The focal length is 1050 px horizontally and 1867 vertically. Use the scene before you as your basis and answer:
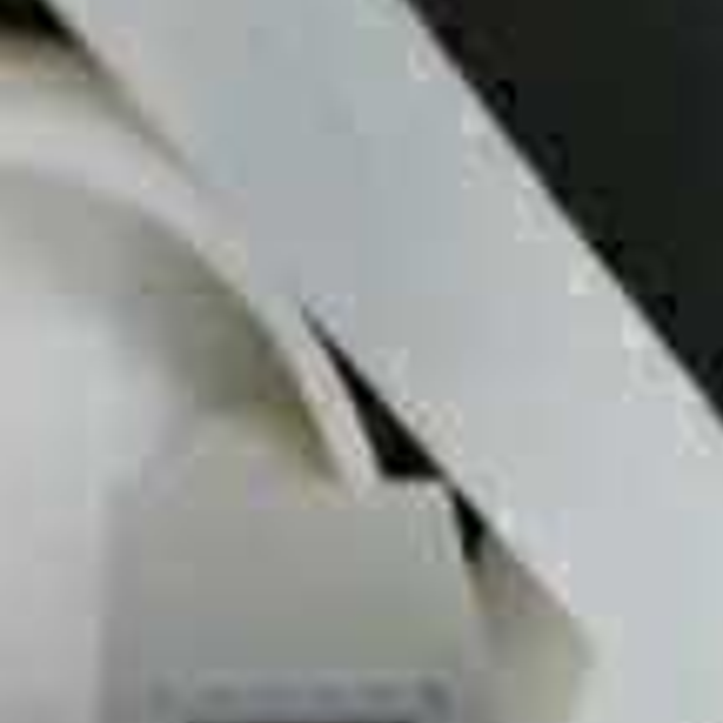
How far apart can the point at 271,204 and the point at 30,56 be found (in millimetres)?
29

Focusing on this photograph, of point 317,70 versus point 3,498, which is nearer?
point 317,70

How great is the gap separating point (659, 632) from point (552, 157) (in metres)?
0.040

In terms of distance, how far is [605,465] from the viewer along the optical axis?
4.98 inches

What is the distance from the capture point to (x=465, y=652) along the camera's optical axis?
0.095 m

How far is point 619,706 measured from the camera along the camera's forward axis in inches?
5.23

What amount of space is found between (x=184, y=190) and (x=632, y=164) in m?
0.073

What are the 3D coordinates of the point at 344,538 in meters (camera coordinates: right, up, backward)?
(-0.002, -0.009, -0.100)

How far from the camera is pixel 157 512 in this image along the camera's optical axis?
10.0 centimetres

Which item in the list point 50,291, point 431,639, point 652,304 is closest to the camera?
point 431,639

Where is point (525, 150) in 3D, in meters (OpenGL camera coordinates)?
(0.022, 0.016, -0.149)

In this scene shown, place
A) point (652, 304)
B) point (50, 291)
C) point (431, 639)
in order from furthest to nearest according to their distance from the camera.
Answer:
point (652, 304) > point (50, 291) > point (431, 639)

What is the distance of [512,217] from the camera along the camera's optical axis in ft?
0.387

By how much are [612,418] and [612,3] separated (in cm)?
3.9

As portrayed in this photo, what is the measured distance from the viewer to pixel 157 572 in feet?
0.314

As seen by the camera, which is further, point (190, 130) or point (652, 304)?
point (652, 304)

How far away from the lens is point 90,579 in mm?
135

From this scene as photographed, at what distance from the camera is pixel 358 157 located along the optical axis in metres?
0.112

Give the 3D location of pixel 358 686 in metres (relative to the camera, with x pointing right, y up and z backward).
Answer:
(0.000, -0.016, -0.091)

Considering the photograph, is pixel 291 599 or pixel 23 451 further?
pixel 23 451

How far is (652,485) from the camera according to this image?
0.129m

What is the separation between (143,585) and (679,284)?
9.3cm
